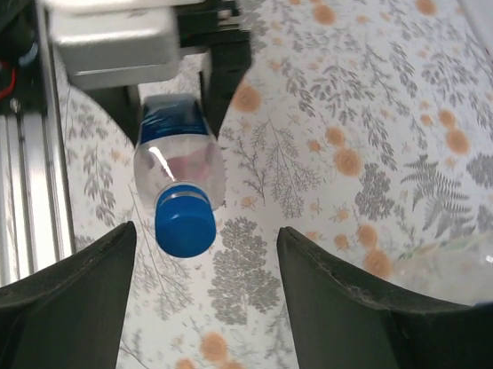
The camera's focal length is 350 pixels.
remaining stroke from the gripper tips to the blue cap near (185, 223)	1.3 centimeters
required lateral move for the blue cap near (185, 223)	left
